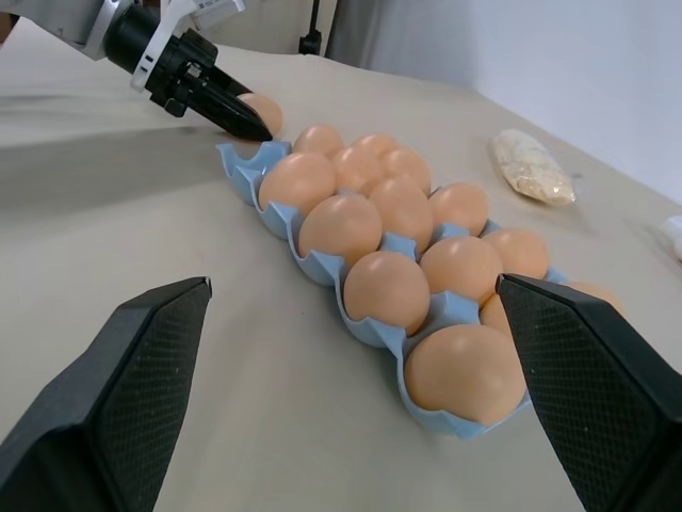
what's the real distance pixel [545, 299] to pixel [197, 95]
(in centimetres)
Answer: 29.8 centimetres
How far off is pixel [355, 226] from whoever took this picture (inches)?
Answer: 8.3 inches
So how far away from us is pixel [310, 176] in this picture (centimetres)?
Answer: 23.7 centimetres
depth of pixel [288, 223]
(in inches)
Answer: 8.9 inches
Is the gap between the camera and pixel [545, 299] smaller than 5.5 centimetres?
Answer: no
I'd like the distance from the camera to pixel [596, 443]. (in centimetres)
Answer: 6.7 centimetres
